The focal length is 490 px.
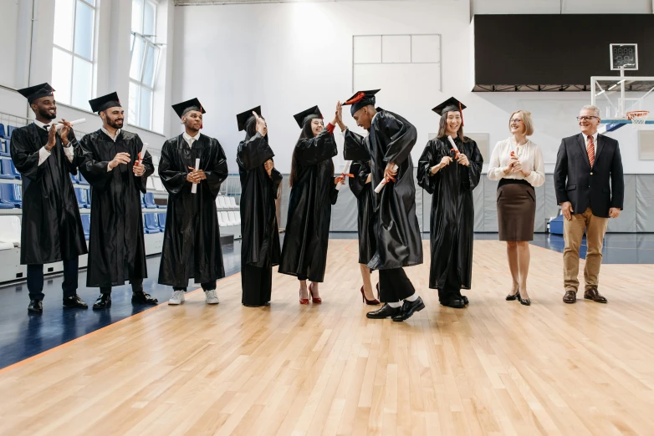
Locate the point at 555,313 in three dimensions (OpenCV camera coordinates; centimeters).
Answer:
(171, 72, 366)

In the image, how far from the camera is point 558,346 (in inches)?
110

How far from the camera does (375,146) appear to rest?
3385 mm

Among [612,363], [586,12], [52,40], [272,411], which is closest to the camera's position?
[272,411]

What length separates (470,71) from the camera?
14.8 metres

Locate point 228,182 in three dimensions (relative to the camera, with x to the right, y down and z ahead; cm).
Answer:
(-312, -113, 1559)

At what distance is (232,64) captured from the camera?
1548 cm

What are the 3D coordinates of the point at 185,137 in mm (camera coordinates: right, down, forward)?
(-1194, -680, 4129)

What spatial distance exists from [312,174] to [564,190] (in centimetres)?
219

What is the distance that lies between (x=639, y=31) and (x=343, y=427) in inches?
620

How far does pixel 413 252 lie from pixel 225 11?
14622 millimetres

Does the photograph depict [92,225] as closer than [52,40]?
Yes

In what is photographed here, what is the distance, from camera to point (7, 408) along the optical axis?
1.90 meters

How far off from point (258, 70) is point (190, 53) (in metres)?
2.30

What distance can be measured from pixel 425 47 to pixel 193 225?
42.1ft

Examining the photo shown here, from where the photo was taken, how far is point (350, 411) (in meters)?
1.88

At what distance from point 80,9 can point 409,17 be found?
9.10m

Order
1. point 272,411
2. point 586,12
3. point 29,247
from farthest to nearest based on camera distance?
point 586,12 > point 29,247 > point 272,411

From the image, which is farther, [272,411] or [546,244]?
[546,244]

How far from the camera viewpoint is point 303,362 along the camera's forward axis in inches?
98.9

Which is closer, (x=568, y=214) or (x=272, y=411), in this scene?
(x=272, y=411)

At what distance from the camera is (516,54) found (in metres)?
13.8

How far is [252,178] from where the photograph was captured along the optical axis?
157 inches
